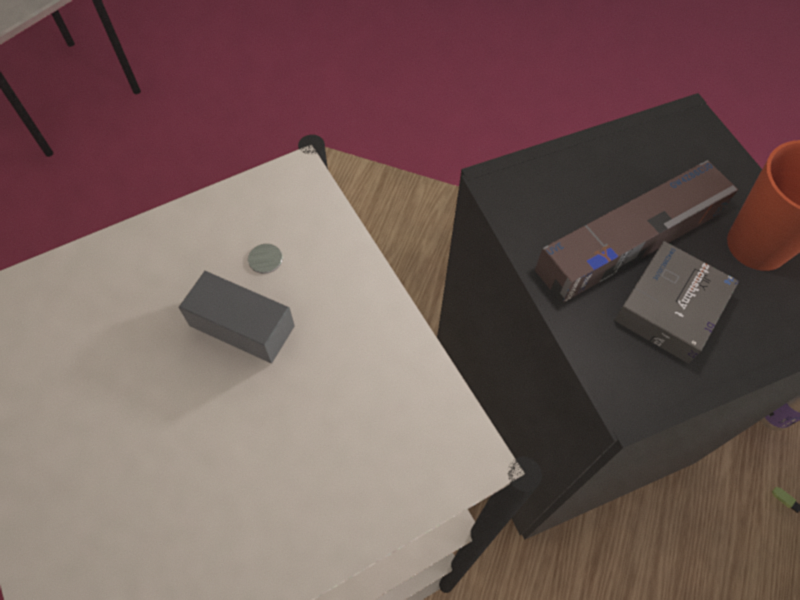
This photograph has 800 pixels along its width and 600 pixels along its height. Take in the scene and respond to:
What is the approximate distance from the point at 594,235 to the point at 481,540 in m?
0.283

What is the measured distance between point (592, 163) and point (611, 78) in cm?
200.3

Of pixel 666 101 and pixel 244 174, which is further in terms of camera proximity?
pixel 666 101

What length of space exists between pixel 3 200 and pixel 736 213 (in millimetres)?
2236

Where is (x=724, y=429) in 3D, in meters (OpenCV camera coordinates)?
(0.367, 0.146, 0.757)

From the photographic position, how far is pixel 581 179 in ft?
2.258

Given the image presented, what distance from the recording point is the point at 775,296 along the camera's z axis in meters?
0.625

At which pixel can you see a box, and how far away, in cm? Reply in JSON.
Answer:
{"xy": [677, 302], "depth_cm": 58.8}

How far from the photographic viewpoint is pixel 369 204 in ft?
4.063

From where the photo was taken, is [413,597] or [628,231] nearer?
[628,231]

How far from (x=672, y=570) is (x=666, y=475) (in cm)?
13.1

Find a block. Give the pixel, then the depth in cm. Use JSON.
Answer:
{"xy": [237, 316], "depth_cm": 40.5}

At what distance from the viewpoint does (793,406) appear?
0.970m

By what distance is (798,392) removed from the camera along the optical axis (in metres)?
0.737

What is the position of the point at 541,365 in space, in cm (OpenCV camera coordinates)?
(13.8, 6.4, 65.5)

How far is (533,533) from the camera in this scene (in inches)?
36.39

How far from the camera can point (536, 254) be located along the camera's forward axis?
0.644m

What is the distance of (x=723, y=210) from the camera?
672 millimetres
